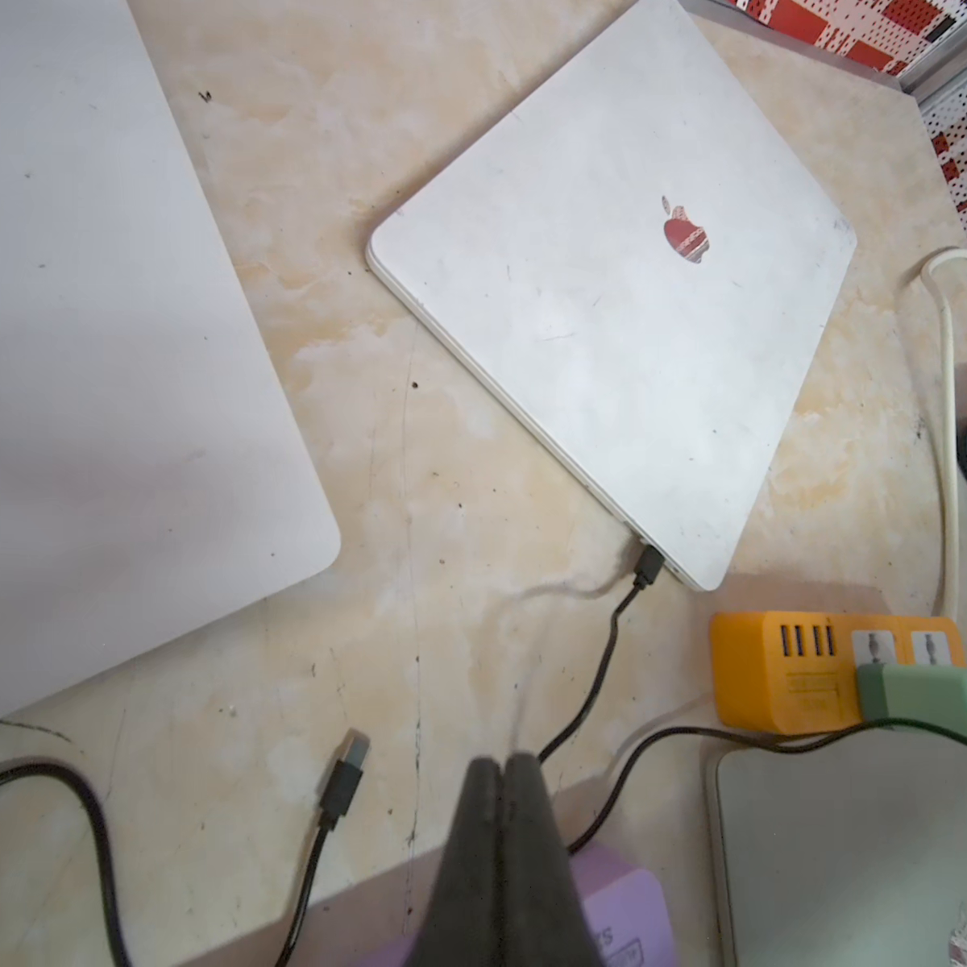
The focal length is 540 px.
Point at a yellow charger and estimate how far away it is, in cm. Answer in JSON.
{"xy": [783, 656], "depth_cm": 24.0}
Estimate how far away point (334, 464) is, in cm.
20.1
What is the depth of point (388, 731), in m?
0.189
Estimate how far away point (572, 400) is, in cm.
24.1
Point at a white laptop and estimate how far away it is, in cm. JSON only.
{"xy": [622, 253], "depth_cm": 27.5}
